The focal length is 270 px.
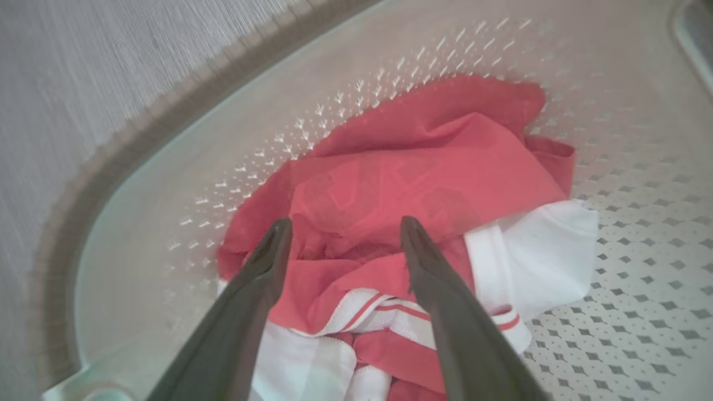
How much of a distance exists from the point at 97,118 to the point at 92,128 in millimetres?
10

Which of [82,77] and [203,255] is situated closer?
[203,255]

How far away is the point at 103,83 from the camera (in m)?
0.267

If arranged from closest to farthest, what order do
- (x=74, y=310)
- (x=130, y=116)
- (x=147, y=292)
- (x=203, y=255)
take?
1. (x=74, y=310)
2. (x=147, y=292)
3. (x=203, y=255)
4. (x=130, y=116)

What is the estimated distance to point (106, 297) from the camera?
0.112m

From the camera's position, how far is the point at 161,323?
0.447ft

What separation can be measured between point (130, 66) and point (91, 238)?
25.6 centimetres

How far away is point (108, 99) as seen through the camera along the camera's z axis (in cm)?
26.6

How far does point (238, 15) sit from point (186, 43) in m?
0.060

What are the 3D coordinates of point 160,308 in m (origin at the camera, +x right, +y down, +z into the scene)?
(-0.099, 0.060, 0.136)

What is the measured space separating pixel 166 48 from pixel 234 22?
7.5 cm

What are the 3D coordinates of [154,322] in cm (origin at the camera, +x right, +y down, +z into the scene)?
(-10.0, 6.6, 13.3)

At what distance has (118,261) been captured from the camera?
0.377ft

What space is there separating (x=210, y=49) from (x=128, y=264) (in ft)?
0.785

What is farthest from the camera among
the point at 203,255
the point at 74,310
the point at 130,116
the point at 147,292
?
the point at 130,116

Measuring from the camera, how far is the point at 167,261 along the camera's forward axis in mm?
139

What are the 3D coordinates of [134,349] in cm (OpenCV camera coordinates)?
(-10.1, 7.3, 12.0)

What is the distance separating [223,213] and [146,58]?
0.234 metres

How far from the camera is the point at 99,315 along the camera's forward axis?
0.358 feet

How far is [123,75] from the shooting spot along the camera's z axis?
0.269 meters

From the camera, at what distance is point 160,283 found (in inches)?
5.40

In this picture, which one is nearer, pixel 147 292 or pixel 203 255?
pixel 147 292

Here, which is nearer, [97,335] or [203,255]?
[97,335]
